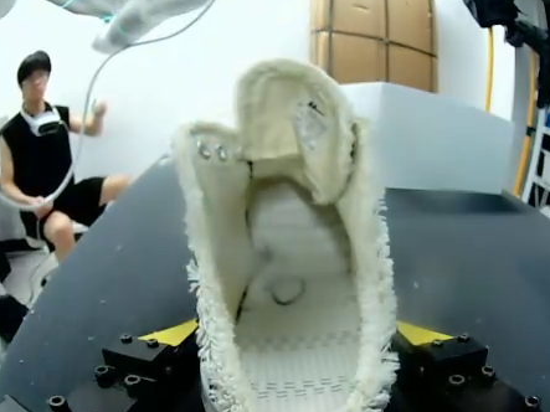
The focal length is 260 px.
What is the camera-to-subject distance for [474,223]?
0.24m

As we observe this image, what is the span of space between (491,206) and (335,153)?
0.34 metres

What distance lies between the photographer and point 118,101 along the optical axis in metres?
1.34

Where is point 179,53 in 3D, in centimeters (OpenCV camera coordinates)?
(-56.7, -89.2, 127.8)

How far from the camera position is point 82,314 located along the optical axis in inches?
4.93

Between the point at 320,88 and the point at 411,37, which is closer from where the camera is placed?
the point at 320,88

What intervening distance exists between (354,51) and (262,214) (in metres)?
1.44

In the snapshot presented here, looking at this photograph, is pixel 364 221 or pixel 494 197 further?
pixel 494 197

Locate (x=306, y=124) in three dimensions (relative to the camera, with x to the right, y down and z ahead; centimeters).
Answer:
(1.7, -4.8, 14.9)

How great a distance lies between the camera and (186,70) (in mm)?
1325

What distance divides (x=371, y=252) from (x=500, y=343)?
0.11 metres

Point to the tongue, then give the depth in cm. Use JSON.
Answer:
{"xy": [314, 130], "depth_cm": 14.6}

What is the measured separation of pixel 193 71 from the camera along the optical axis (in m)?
1.33

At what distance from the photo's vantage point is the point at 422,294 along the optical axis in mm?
146

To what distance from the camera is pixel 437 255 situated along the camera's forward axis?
0.619ft

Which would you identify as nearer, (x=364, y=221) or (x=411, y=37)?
(x=364, y=221)

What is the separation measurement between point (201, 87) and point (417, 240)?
4.850 ft

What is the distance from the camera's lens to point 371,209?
102 mm
